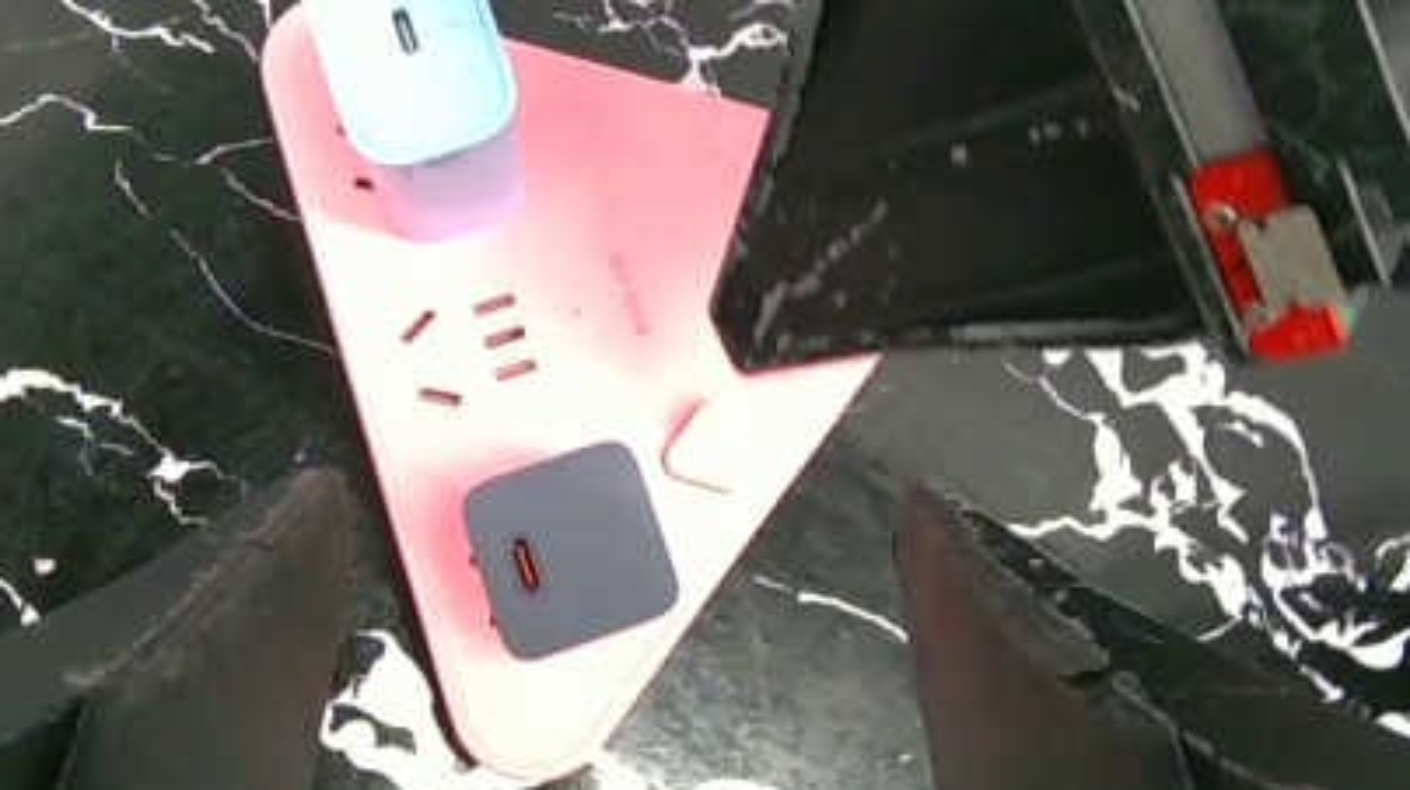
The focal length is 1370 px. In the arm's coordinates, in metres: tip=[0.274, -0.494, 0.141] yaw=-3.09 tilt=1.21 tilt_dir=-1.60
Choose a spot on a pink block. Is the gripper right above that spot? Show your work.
Pink block: at (516, 344)
Where the gripper would land: (545, 602)
Error right in the picture ≈ -0.003 m
Error up in the picture ≈ 0.050 m
Picture right, in the arm's axes = (cos(yaw), sin(yaw)) = (cos(-3.09), sin(-3.09)) = (-0.999, -0.052)
Picture up, in the arm's axes = (-sin(yaw), cos(yaw)) = (0.052, -0.999)
Move = error right × picture right + error up × picture up = -0.003 × (-0.999, -0.052) + 0.050 × (0.052, -0.999) = (0.006, -0.050) m
Goal = tip + move = (0.274, -0.494) + (0.006, -0.050) = (0.280, -0.544) m
Length of the move = √(0.006² + (-0.050)²) = 0.050 m
Lined up (within 0.02 m)? 0.050 ≥ 0.02, so no
